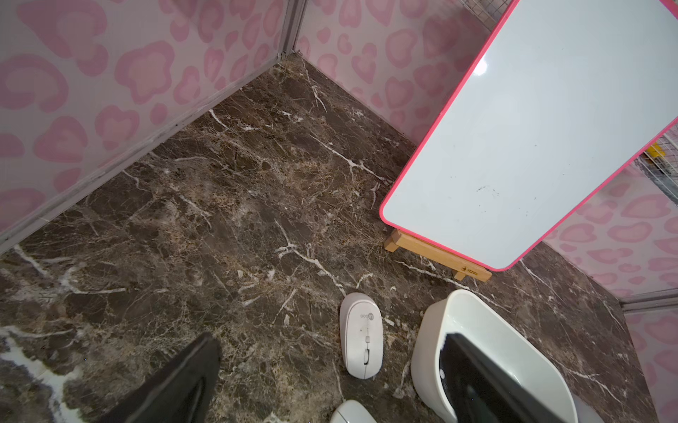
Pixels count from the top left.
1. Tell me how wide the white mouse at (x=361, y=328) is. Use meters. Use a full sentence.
The span of the white mouse at (x=361, y=328) from edge to edge is 0.058 meters.
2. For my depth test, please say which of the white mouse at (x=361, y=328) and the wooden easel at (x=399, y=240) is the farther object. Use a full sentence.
Of the white mouse at (x=361, y=328) and the wooden easel at (x=399, y=240), the camera is farther from the wooden easel.
